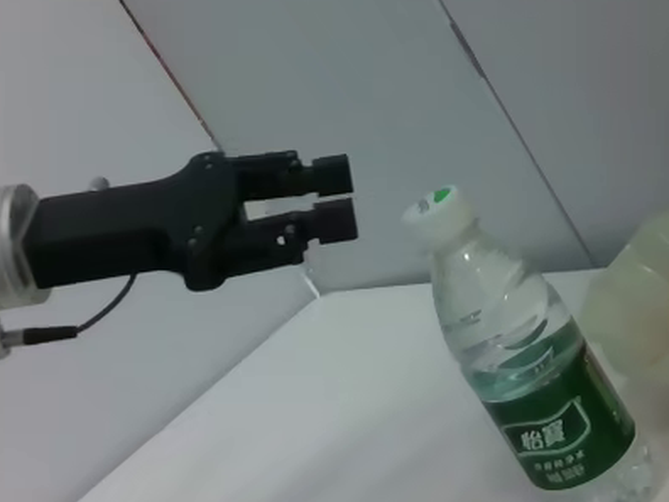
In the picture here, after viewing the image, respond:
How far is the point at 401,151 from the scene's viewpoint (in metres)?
0.882

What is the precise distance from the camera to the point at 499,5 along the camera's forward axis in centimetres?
70.3

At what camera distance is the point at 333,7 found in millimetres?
825

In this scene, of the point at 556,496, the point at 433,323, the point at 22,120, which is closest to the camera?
the point at 556,496

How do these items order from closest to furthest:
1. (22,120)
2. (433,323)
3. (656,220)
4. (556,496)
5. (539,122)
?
(556,496) → (656,220) → (539,122) → (433,323) → (22,120)

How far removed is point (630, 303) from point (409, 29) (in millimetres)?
297

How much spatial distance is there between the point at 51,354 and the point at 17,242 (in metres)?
0.518

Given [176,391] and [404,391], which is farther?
[176,391]

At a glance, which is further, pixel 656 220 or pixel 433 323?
pixel 433 323

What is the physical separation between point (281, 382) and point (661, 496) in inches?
19.43

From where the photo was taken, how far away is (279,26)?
0.889 m

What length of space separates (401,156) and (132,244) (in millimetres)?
426

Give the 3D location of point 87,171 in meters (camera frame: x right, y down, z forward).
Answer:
(-0.241, -0.078, 1.012)

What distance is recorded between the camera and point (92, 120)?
1017 millimetres

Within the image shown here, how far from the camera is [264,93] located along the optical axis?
38.13 inches

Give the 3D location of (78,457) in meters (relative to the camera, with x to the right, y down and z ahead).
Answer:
(-0.240, 0.193, 0.996)

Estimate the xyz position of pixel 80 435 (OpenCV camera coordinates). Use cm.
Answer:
(-23.9, 17.3, 99.7)

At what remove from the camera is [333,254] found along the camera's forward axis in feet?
3.490

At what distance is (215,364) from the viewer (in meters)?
1.073

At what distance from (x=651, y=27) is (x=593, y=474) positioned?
0.955 ft

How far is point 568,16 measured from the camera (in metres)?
0.666

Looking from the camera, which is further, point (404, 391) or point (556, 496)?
point (404, 391)

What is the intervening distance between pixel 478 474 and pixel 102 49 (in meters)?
0.617
